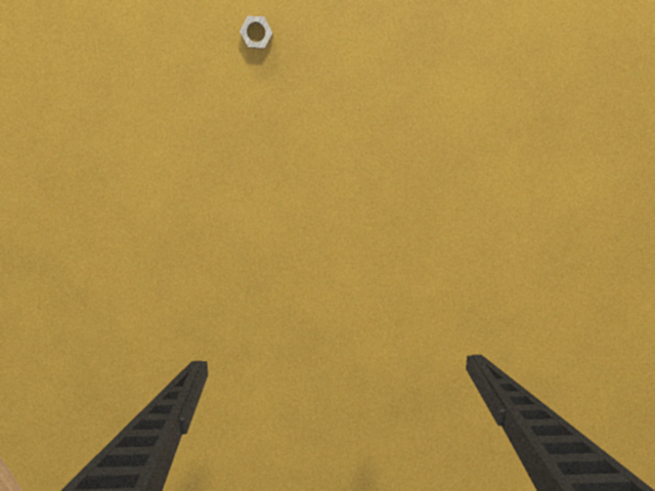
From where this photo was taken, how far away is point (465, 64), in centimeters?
28.2 cm
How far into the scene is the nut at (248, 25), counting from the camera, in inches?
10.3 in
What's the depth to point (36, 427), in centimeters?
34.5 cm
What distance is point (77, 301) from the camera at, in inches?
12.5 in
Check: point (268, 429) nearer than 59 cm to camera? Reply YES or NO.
YES
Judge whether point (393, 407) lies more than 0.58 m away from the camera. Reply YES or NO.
NO
